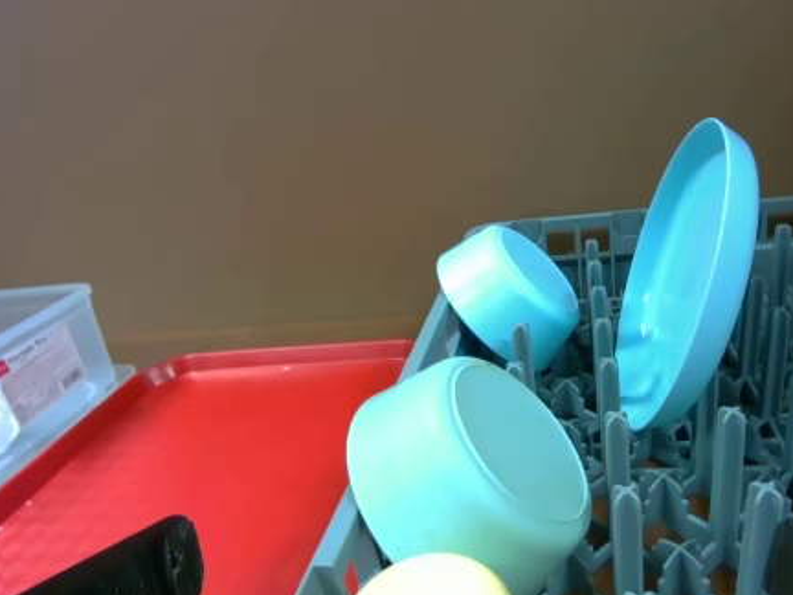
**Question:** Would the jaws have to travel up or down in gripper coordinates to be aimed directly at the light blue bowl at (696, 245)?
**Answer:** down

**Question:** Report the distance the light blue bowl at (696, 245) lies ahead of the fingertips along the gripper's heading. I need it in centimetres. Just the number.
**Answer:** 30.1

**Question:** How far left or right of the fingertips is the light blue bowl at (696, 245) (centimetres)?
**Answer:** 13.5 to the right

